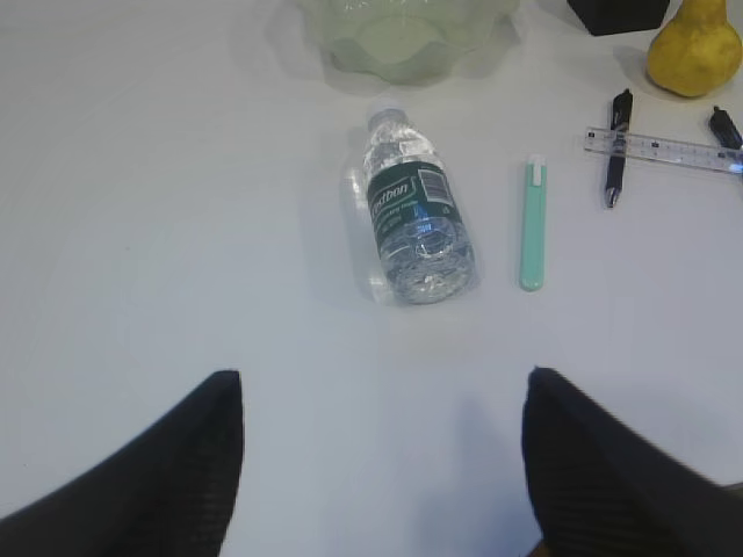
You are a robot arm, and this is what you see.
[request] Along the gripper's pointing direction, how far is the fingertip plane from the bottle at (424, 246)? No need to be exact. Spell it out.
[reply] Twenty-four centimetres
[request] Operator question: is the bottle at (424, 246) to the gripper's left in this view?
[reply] No
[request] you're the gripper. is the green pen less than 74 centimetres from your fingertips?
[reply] Yes
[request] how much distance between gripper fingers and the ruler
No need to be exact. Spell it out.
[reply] Forty-three centimetres
